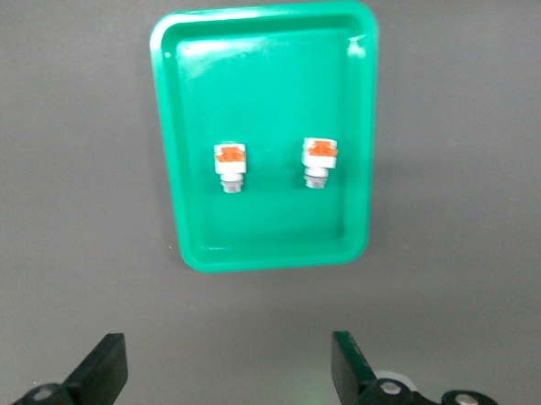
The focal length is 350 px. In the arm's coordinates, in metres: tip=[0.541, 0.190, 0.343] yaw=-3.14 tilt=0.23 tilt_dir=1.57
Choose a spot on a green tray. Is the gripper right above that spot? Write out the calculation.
Green tray: pixel (268, 256)
Going straight down, the gripper lands at: (244, 188)
Offset right in the image ≈ 0.032 m
Offset up in the image ≈ -0.099 m
Image right, in the arm's axes = (cos(yaw), sin(yaw)) = (cos(-3.14), sin(-3.14)) = (-1.000, -0.002)
Image up, in the arm's axes = (-sin(yaw), cos(yaw)) = (0.002, -1.000)
Move = offset right × image right + offset up × image up = 0.032 × (-1.000, -0.002) + (-0.099) × (0.002, -1.000) = (-0.032, 0.099) m
New position = tip + move = (0.541, 0.190) + (-0.032, 0.099) = (0.509, 0.289) m
Length of the move = √((-0.032)² + 0.099²) = 0.104 m
Lined up (within 0.02 m)? 0.104 ≥ 0.02, so no
